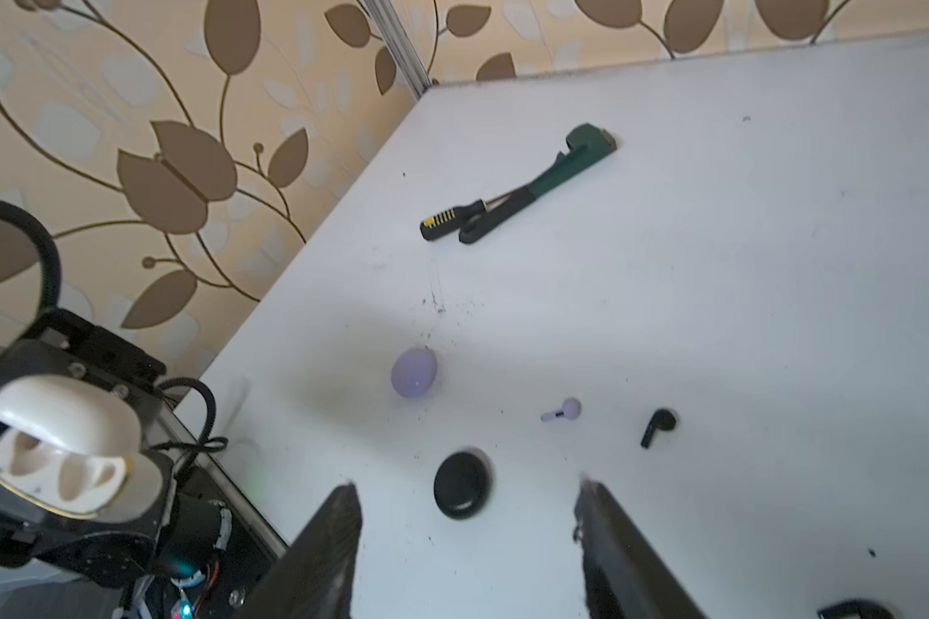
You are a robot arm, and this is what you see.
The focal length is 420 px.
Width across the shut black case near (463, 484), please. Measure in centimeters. 4.7 cm or so.
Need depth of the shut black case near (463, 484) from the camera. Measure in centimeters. Somewhere near 34.8 cm.
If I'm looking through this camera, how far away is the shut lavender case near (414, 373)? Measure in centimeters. It's about 43.6 cm away.
